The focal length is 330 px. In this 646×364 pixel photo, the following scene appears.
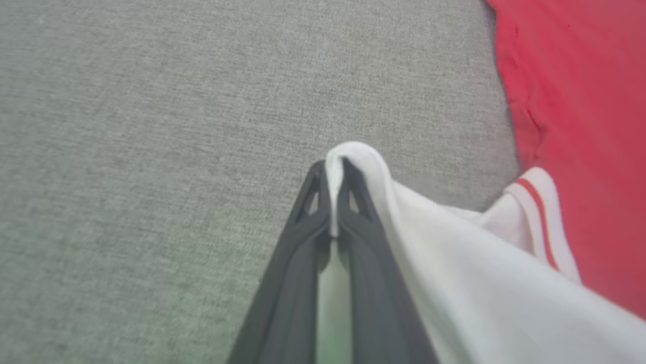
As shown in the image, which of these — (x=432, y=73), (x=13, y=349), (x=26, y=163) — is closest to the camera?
(x=13, y=349)

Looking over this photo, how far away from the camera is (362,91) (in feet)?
0.50

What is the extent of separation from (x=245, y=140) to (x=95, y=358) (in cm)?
8.2

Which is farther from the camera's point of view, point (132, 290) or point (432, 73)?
point (432, 73)

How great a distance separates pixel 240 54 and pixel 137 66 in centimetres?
4.6

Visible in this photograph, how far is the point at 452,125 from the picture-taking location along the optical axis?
144 mm

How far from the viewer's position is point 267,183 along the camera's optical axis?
4.96 inches

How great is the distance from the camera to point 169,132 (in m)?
0.13

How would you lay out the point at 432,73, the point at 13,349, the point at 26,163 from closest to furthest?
the point at 13,349 → the point at 26,163 → the point at 432,73

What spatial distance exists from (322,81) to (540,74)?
0.12 m

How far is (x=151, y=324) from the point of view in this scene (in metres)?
0.10

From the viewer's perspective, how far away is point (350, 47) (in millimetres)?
167

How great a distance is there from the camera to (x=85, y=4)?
17.4 cm

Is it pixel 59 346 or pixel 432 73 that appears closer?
pixel 59 346

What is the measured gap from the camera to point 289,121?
0.14m

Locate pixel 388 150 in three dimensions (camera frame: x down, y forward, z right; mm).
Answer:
(-13, 135, 27)

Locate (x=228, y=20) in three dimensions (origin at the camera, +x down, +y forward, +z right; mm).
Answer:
(-87, 172, -51)

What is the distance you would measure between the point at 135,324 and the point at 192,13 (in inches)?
5.91

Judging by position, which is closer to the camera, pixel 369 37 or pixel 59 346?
pixel 59 346

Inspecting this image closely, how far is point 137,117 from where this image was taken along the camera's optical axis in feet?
0.45

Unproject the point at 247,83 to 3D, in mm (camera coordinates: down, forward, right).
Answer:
(-45, 149, -35)

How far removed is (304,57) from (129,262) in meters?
0.11

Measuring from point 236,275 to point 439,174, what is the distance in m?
0.08
